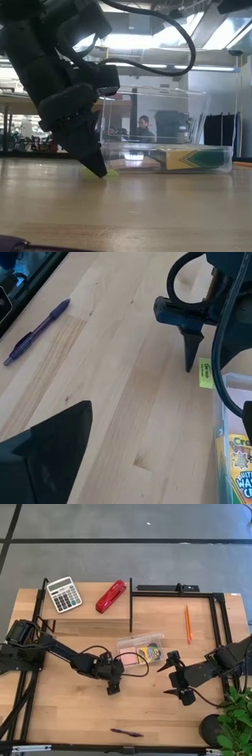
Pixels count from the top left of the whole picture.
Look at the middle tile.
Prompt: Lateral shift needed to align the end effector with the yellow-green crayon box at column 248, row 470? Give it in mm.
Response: Right 118 millimetres

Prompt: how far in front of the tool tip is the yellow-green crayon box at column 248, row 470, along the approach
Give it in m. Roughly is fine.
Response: Around 0.12 metres

